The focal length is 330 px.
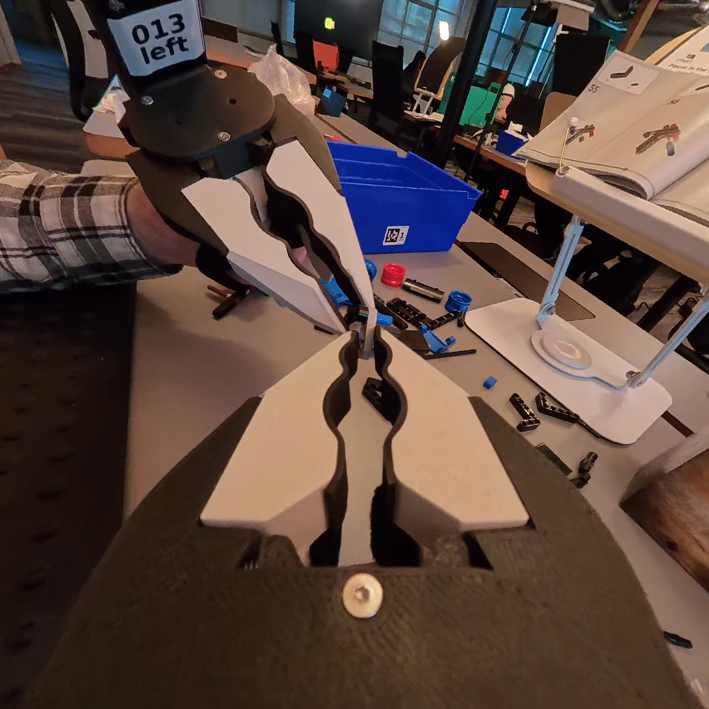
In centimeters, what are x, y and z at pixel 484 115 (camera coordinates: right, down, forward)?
(91.8, -166.9, 237.0)

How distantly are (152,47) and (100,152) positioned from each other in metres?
0.589

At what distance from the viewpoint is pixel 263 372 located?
0.299 m

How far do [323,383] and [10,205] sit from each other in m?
0.287

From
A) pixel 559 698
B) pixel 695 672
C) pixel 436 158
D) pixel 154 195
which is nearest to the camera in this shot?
pixel 559 698

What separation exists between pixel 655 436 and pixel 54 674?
45.5cm

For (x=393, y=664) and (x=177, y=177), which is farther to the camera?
(x=177, y=177)

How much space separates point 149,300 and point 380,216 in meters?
0.309

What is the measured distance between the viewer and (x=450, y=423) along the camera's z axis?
8.4 cm

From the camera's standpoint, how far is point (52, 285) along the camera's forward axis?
0.278 meters

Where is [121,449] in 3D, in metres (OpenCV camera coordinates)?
(-0.147, 0.061, 0.215)

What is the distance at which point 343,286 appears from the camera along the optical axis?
16.4cm

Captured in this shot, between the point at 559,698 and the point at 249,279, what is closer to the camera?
the point at 559,698

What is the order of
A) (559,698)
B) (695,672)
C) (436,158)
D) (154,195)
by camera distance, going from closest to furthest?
(559,698), (154,195), (695,672), (436,158)

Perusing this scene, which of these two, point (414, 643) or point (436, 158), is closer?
point (414, 643)

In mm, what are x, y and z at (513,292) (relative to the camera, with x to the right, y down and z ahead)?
(255, -98, 527)

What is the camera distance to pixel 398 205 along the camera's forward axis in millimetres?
474

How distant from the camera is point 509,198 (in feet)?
7.727

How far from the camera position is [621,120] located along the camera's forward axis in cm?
33.4

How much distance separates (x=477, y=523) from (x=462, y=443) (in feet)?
0.067

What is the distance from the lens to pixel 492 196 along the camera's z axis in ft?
8.123

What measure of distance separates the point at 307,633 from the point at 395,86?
9.302 feet

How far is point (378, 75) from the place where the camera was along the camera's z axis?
7.791 ft
